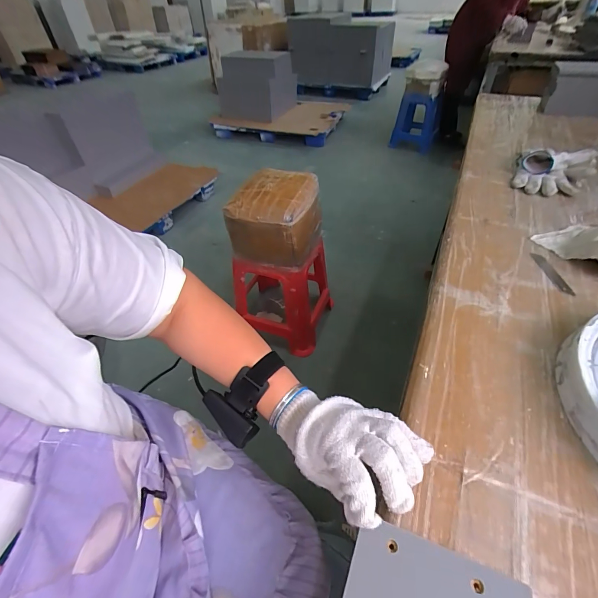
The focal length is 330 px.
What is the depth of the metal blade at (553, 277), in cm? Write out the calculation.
Edges: (534, 253), (570, 295)
Real size ≈ 8.7 cm
Size in the image = √((570 − 534)² + (295 − 253)²) = 55 px
Distance from the camera = focal length × real size ÷ size in the image = 330 × 8.7 ÷ 55 = 52.2 cm
